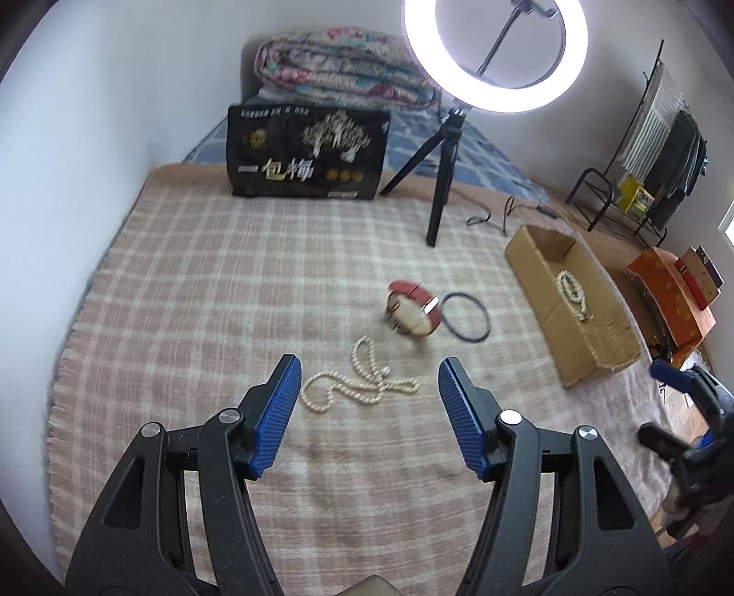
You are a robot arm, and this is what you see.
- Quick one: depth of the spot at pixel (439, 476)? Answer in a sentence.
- Looking through the camera, the spot at pixel (439, 476) is about 205mm away.
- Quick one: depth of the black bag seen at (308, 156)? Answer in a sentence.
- Looking through the camera, the black bag seen at (308, 156) is about 371mm away.
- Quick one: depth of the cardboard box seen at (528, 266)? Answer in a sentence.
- Looking through the camera, the cardboard box seen at (528, 266) is about 368mm away.
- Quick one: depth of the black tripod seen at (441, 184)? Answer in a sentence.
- Looking through the camera, the black tripod seen at (441, 184) is about 377mm away.
